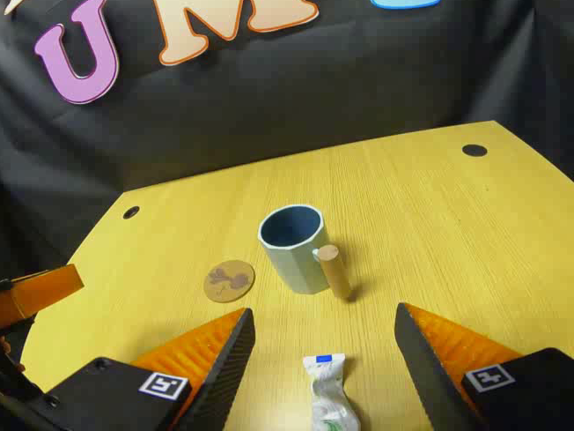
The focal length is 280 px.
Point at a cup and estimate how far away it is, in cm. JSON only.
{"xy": [296, 248], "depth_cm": 30.1}
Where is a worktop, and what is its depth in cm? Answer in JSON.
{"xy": [514, 237], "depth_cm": 33.7}
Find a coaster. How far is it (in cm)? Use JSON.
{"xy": [229, 280], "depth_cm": 39.6}
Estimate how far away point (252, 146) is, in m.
0.698
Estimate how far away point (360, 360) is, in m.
0.253
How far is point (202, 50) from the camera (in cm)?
50.9
